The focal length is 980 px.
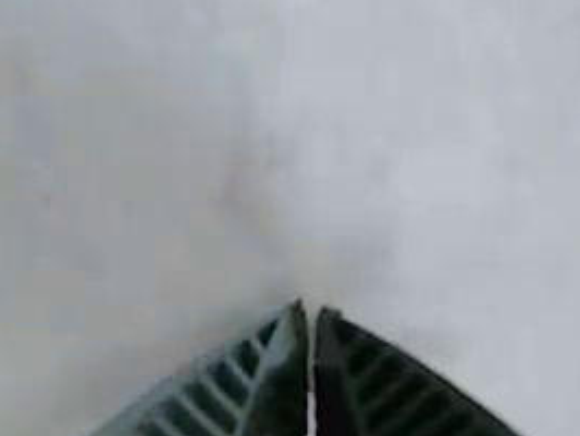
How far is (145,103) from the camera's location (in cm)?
12.5

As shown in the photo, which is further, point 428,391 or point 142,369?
point 142,369

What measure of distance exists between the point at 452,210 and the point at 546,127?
1.6cm

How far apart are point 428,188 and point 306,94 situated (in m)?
0.02

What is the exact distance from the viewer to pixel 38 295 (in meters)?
0.13

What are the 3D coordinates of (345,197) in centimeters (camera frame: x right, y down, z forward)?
(0.7, -0.3, 12.6)

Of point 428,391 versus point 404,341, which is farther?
point 404,341

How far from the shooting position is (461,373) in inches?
5.12

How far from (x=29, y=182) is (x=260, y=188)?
0.097 feet

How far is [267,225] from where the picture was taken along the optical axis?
0.13m

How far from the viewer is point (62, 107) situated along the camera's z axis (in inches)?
4.97

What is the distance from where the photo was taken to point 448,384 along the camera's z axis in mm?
109

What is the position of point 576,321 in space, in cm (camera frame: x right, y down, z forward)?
(3.7, 1.4, 12.7)

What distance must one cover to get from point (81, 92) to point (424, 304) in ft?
0.17

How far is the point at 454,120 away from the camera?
0.399ft

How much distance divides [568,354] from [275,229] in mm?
42

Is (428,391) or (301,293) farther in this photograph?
(301,293)

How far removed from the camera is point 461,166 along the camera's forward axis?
12.3 cm

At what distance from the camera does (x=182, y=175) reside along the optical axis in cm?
12.7

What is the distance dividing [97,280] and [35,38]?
0.03 metres

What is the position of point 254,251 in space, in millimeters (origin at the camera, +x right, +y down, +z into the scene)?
(-5, 4, 129)
